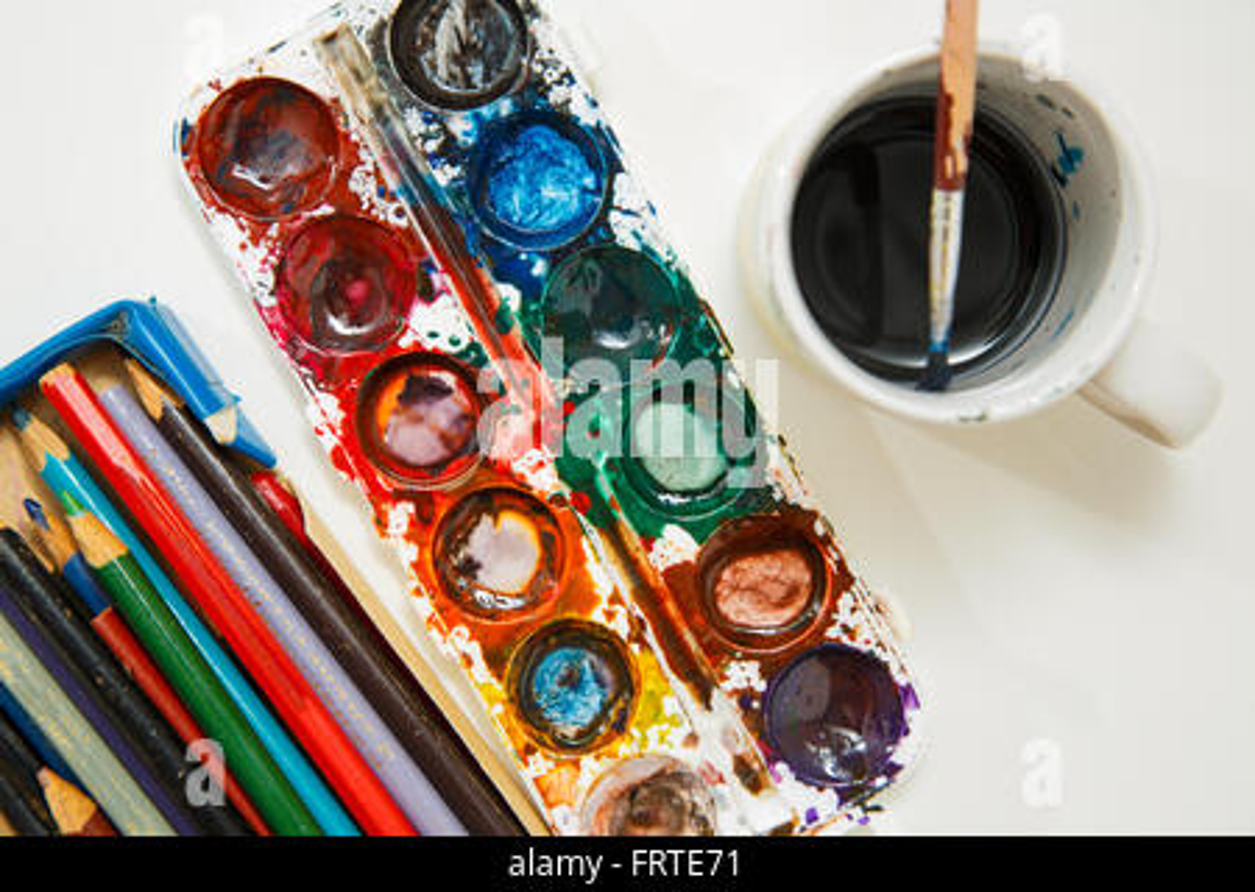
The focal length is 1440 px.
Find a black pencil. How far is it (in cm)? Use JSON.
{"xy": [336, 620], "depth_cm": 27.7}
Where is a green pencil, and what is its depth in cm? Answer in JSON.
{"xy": [188, 673], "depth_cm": 27.5}
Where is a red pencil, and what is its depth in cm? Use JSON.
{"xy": [221, 606], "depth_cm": 27.5}
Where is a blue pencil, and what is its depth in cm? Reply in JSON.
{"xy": [193, 628], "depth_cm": 27.7}
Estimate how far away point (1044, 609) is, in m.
0.296
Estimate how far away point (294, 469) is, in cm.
28.5
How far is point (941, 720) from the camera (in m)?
0.295
